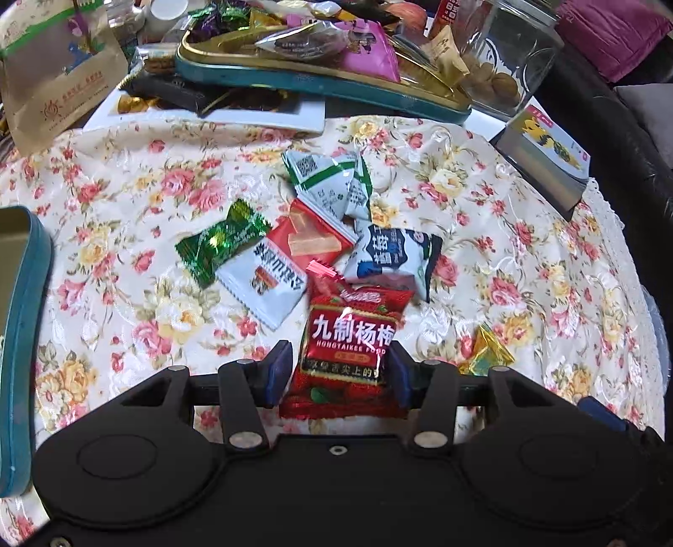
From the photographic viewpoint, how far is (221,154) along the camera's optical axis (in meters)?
0.222

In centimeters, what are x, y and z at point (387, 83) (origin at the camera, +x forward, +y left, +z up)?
(24.1, -4.2, 17.0)

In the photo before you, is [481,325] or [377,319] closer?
[377,319]

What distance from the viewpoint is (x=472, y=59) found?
0.968ft

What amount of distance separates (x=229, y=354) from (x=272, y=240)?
0.070 m

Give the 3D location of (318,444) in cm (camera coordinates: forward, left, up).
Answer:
(6.0, 0.5, -3.6)

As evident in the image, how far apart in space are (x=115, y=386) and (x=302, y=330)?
0.116 meters

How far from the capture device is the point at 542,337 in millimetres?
191

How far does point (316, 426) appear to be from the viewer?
0.488 feet

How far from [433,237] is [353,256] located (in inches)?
2.20

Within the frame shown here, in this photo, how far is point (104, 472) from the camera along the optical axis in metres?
0.039

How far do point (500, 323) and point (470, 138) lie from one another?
178mm

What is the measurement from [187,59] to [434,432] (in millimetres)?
286

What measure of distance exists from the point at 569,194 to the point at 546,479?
32.8cm

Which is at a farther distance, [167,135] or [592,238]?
[592,238]

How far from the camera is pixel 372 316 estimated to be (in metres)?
0.148

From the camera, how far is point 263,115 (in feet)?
0.743

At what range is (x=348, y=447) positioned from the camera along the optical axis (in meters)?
0.059

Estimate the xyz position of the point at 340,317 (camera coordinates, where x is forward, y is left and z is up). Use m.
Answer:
(0.147, 0.000, -0.020)

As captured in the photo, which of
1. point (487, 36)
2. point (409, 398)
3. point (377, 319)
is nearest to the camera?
point (409, 398)

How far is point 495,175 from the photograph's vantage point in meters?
0.267

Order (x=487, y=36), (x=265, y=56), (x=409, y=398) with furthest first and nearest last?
(x=487, y=36), (x=265, y=56), (x=409, y=398)

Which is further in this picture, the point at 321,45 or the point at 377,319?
the point at 321,45
